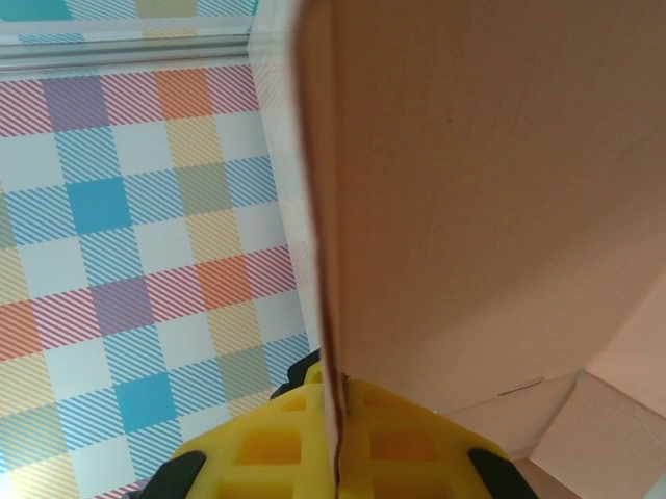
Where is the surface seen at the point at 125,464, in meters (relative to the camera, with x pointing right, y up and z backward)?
(-0.346, -0.365, -0.692)

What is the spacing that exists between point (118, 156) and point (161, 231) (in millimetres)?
146

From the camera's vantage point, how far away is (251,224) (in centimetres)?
76.5

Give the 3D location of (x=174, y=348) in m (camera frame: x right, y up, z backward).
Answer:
(-0.272, -0.173, -0.721)

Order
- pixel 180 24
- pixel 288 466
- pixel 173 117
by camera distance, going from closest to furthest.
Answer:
pixel 288 466
pixel 180 24
pixel 173 117

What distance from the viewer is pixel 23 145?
2.134ft

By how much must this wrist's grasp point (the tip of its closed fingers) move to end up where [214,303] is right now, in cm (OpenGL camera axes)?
(-20.7, -6.0, -65.0)

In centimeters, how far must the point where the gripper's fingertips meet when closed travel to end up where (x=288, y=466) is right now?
3.2

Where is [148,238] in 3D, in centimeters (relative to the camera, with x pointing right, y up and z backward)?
(-31.3, 2.2, -70.9)

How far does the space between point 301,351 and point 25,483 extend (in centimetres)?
48.5

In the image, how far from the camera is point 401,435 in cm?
7.0

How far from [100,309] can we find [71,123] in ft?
1.03

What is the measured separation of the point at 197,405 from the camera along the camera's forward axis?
2.403ft

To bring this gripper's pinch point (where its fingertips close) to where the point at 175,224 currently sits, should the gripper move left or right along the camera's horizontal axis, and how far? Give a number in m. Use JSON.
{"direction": "left", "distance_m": 0.273}

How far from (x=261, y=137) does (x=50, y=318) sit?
0.47 m

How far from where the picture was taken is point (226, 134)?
0.75m

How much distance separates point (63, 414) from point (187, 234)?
0.35 m

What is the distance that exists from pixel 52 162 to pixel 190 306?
32.6 cm

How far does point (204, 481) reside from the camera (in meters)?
0.06

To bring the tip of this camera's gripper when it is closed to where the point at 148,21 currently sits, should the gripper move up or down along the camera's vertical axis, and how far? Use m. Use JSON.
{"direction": "up", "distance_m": 0.393}

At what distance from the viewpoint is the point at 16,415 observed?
0.64m

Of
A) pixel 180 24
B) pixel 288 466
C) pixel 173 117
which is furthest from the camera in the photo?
pixel 173 117

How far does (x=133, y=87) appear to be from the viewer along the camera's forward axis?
0.70 metres

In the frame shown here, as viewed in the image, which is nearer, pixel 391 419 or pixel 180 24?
pixel 391 419

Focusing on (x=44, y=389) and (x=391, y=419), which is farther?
(x=44, y=389)

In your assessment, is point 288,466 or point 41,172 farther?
point 41,172

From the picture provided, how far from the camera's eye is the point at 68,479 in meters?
0.66
